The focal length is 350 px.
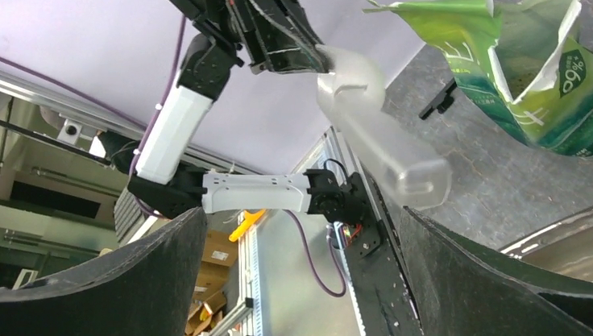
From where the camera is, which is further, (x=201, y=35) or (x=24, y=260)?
(x=24, y=260)

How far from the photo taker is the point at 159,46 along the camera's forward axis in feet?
2.498

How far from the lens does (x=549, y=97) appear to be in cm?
27.6

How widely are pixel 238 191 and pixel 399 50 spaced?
50.1 cm

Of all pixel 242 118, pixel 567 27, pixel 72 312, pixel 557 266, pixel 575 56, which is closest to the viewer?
pixel 72 312

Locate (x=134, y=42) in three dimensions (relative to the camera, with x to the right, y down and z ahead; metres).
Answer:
(-0.345, -0.268, 0.749)

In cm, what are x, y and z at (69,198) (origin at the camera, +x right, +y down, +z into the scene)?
(-305.5, 41.4, 472.8)

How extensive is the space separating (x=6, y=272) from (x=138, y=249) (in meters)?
5.713

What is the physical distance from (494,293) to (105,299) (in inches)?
3.29

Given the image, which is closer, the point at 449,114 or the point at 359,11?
the point at 449,114

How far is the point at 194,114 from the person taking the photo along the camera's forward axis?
49.3 centimetres

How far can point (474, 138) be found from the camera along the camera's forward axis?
567 millimetres

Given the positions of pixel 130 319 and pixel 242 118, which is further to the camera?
pixel 242 118

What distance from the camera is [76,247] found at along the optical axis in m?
4.747

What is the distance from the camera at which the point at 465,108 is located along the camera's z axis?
0.603 m

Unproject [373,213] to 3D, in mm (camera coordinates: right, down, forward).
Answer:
(156, 92, 699)

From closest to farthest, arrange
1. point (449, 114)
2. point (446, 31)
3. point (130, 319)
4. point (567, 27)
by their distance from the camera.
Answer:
1. point (130, 319)
2. point (567, 27)
3. point (446, 31)
4. point (449, 114)

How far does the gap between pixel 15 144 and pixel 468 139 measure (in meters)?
5.468

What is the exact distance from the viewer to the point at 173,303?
0.366 feet

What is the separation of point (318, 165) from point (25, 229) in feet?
16.586

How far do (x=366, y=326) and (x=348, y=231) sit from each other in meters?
0.198

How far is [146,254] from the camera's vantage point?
0.095m

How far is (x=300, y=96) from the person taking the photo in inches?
35.29
